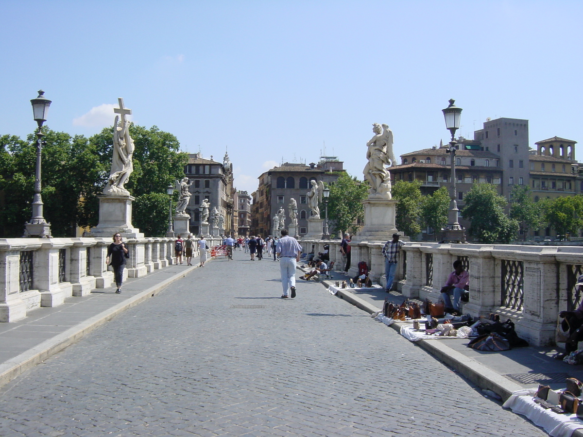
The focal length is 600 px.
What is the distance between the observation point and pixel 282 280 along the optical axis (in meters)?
15.6

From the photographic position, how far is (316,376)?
21.9ft

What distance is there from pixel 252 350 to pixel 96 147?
54398 millimetres

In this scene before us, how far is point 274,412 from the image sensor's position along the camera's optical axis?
17.1 feet

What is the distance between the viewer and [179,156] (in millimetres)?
62781

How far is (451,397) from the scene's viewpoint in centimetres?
593

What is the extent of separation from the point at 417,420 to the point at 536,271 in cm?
353

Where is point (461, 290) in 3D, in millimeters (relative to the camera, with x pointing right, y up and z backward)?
(3031, -1276, -10656)

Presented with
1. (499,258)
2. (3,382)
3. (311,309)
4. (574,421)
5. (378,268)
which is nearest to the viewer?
(574,421)

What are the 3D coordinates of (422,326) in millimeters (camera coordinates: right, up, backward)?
(2184, -1803, -9984)

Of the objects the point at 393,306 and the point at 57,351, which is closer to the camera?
the point at 57,351

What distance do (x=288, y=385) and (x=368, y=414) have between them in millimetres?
1185

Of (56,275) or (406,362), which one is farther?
(56,275)

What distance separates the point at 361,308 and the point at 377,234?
21.0 ft

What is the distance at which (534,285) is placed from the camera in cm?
781

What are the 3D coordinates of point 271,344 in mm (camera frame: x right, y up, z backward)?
(-287, -1802, -8523)

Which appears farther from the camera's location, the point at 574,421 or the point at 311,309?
the point at 311,309

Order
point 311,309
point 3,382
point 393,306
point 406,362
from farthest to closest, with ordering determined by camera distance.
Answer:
point 311,309 → point 393,306 → point 406,362 → point 3,382

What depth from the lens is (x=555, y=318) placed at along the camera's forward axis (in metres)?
7.62

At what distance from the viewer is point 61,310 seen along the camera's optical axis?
1130 cm

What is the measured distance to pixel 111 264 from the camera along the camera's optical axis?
14562 mm

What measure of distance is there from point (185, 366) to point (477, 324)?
4308 millimetres

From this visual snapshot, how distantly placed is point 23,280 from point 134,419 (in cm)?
677
